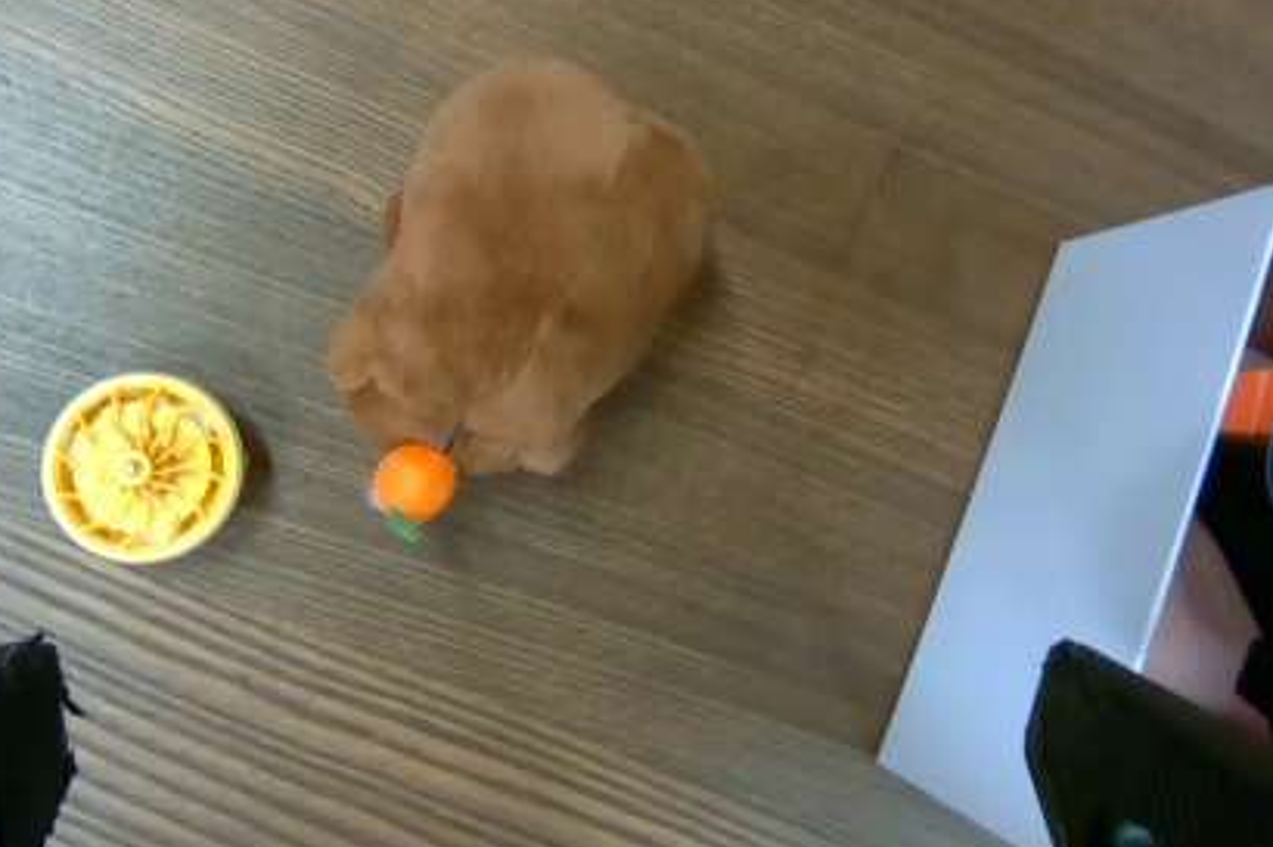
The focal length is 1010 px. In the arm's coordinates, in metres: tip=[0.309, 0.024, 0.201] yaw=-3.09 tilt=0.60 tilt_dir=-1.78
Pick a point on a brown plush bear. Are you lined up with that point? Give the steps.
Brown plush bear: pixel (548, 209)
Spot straight below the gripper: (425, 533)
Offset right in the picture ≈ 0.021 m
Offset up in the picture ≈ 0.079 m
Picture right, in the arm's axes = (cos(yaw), sin(yaw)) = (cos(-3.09), sin(-3.09)) = (-0.999, -0.052)
Picture up, in the arm's axes = (-sin(yaw), cos(yaw)) = (0.052, -0.999)
Move = offset right · picture right + offset up · picture up = 0.021 · (-0.999, -0.052) + 0.079 · (0.052, -0.999) = (-0.017, -0.080) m
Target = tip + move = (0.309, 0.024) + (-0.017, -0.080) = (0.292, -0.056) m
Distance to move = √((-0.017)² + (-0.080)²) = 0.082 m
Lined up (within 0.02 m)? 0.082 ≥ 0.02, so no
